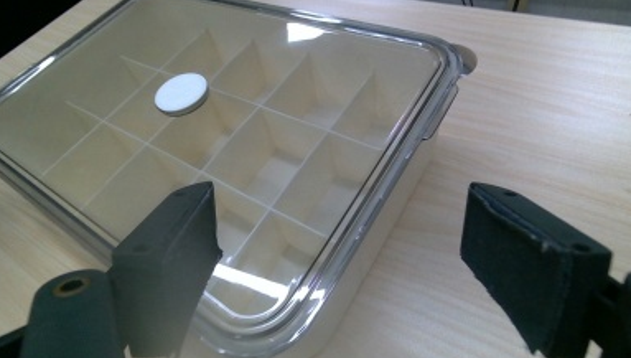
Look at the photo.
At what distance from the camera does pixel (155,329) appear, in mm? 68 millimeters.
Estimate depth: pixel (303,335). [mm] 135 millimeters.
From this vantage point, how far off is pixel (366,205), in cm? 15.8 centimeters.
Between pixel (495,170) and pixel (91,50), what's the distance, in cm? 33.7 centimeters.
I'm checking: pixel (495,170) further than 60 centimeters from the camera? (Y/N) N.
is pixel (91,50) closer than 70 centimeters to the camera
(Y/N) Y.
